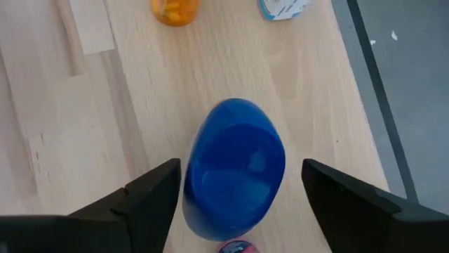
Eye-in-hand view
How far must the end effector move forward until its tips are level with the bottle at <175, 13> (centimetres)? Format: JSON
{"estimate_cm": 9.4}
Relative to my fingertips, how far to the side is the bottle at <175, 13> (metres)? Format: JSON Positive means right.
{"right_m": -0.046}
